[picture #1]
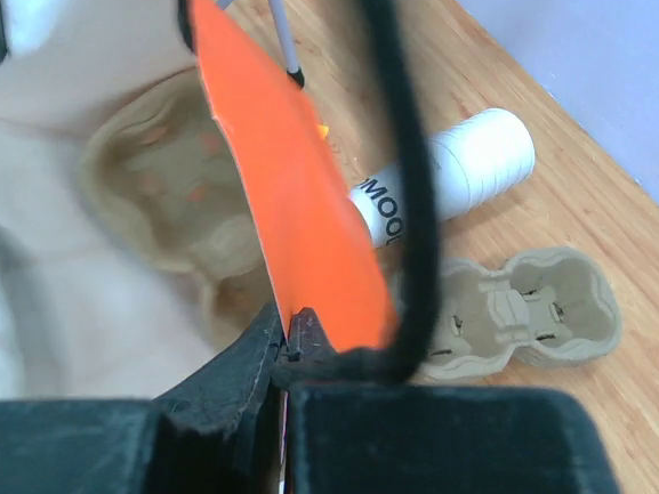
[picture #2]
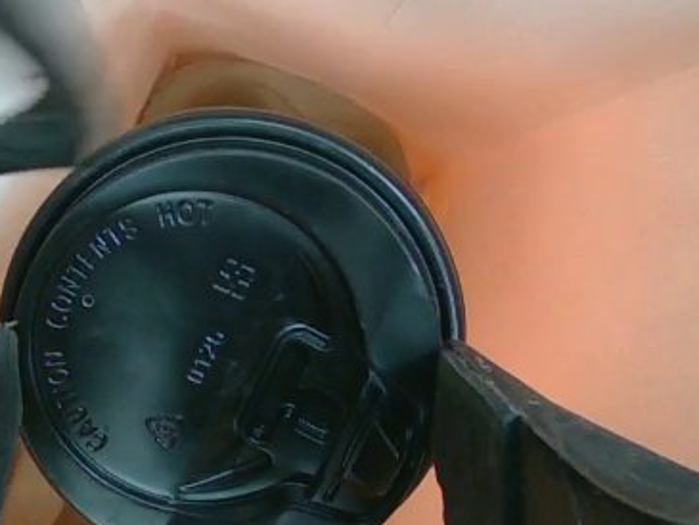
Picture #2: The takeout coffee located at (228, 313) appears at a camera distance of 14.3 cm.
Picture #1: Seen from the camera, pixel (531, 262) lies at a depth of 45.8 cm.
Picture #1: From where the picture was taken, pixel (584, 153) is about 64.1 cm away.
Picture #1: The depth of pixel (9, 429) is 3.2 cm.
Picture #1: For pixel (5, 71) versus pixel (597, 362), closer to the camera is pixel (5, 71).
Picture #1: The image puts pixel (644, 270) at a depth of 57.5 cm.
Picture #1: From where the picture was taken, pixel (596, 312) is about 45.5 cm away.
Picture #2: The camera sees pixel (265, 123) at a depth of 14.2 cm.
